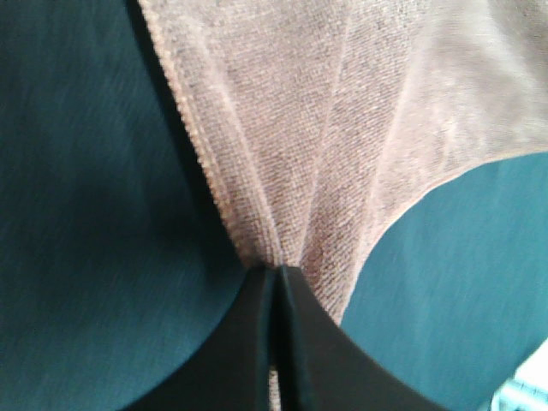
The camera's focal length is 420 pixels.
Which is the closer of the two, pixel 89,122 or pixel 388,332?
pixel 89,122
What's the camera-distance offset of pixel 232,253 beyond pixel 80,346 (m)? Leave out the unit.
0.03
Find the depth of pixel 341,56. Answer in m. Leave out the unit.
0.16
